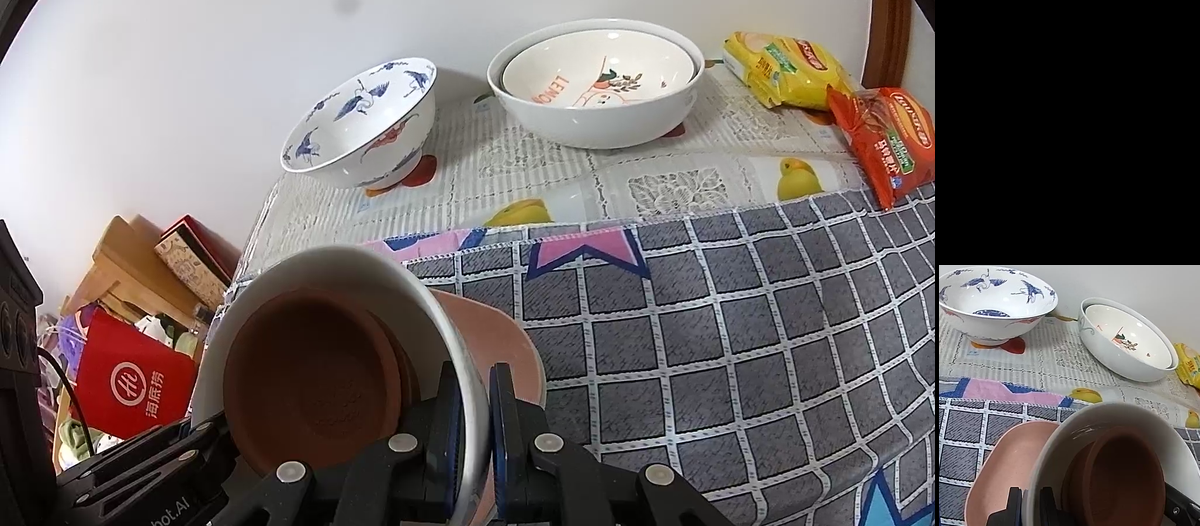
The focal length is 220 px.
dist the white plate near x=1186, y=461 to point x=1145, y=401 (cm) = 22.2
the white plate near x=1186, y=461 depth from viewpoint (cm) = 13.3
distance from camera to point x=1168, y=323 (cm) = 49.4
point x=1139, y=376 observed depth (cm) = 34.2
